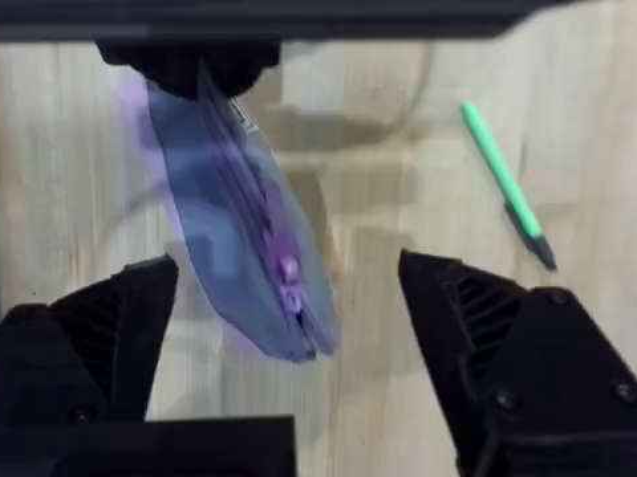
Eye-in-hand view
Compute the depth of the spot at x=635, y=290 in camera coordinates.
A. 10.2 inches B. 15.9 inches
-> B
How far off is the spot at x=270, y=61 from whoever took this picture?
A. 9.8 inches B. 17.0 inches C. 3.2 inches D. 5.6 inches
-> A
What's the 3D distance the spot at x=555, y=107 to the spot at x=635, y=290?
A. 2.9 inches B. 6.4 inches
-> B
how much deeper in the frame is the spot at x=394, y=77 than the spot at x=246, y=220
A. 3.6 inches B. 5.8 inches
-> A
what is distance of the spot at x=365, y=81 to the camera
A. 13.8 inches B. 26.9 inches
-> A
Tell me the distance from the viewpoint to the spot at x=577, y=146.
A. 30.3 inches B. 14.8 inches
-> B
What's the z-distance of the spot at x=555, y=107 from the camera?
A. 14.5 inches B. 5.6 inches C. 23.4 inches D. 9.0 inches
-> A
